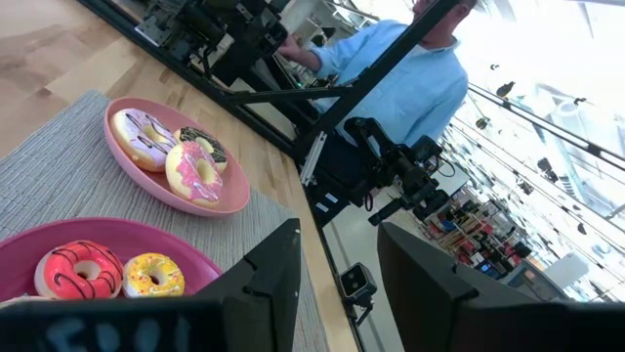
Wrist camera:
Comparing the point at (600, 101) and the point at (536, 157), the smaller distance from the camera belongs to the point at (600, 101).
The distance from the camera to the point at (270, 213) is 51.7 centimetres.
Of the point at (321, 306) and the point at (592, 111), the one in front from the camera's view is the point at (321, 306).
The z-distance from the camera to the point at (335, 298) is 47.1 centimetres.
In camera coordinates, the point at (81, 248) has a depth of 22.0 centimetres.
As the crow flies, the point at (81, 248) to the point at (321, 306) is 29.7 centimetres.
